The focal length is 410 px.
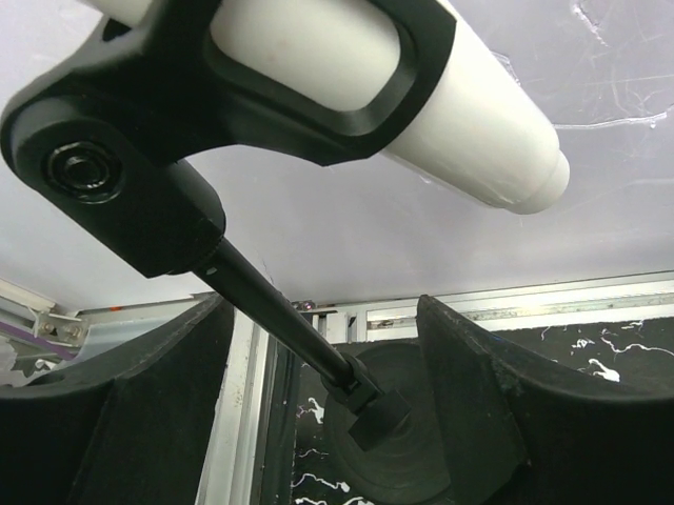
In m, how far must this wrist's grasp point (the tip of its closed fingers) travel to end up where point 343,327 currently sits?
0.240

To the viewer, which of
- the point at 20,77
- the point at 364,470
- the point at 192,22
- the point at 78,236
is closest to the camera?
the point at 192,22

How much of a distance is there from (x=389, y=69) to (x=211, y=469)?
1.210 ft

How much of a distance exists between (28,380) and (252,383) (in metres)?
0.290

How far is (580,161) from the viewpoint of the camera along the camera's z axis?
0.234 meters

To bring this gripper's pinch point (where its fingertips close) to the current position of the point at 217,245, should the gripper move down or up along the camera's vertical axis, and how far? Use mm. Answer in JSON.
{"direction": "up", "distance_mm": 20}

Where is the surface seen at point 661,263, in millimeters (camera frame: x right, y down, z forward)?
(259, 6, 317)

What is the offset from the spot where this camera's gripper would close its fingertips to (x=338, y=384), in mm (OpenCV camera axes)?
(6, 36, 24)

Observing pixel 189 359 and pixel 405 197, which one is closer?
pixel 189 359

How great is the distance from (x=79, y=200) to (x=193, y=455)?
0.077 metres

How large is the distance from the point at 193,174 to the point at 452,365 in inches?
3.16

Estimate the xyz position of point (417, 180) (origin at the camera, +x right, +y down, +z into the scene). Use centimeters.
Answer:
(5.5, -4.7, 25.7)

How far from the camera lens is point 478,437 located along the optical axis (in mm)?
92

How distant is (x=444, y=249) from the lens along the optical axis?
0.324 metres

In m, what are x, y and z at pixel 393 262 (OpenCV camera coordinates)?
(0.054, 0.005, 0.346)

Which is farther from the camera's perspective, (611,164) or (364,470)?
(364,470)

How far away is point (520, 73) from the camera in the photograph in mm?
189

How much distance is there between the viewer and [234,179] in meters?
0.268

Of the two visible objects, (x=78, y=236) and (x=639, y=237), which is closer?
(x=639, y=237)

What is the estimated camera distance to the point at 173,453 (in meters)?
0.096

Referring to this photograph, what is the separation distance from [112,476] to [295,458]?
0.281m

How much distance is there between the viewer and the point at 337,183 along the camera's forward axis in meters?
0.264

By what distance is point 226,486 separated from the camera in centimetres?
33.5

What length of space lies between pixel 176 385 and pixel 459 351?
2.76 inches

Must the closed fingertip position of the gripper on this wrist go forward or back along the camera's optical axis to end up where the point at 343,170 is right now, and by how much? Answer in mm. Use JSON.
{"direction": "forward", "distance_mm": 104}

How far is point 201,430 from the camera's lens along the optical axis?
0.117 m

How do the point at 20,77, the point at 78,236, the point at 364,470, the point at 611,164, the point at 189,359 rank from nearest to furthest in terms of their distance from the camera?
the point at 189,359 → the point at 20,77 → the point at 611,164 → the point at 364,470 → the point at 78,236
